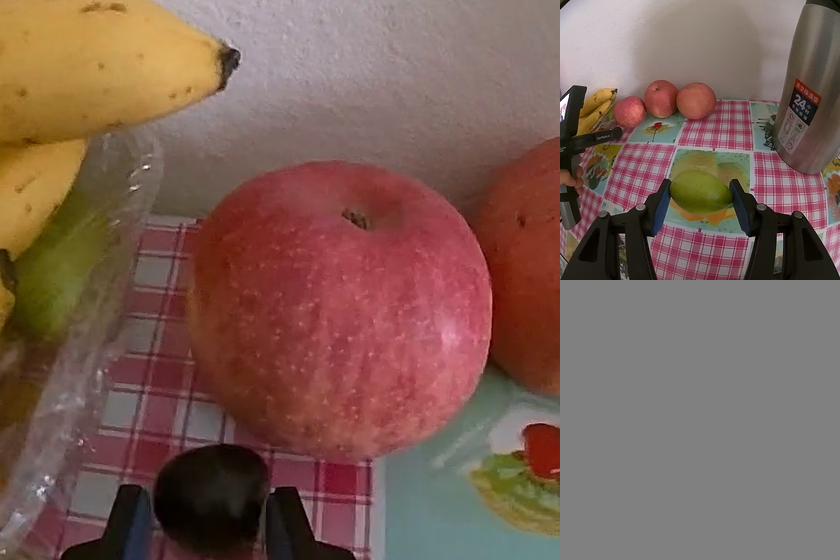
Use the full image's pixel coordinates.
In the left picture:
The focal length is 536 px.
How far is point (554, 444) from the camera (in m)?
0.142
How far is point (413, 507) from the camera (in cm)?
13.3
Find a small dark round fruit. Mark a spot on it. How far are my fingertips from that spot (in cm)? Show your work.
Where the fingertips would meet: pixel (200, 498), depth ≈ 13.1 cm
Small dark round fruit: pixel (212, 498), depth ≈ 11.5 cm
Forward = object depth - fingertip depth = 11.5 - 13.1 = -1.6 cm
Right of the fingertips ≈ 0.3 cm
Down from the fingertips ≈ -0.4 cm
Straight-line distance = √(forward² + right² + down²) = √((-1.6)² + 0.3² + (-0.4)²) = 1.7 cm
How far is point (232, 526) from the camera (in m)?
0.115
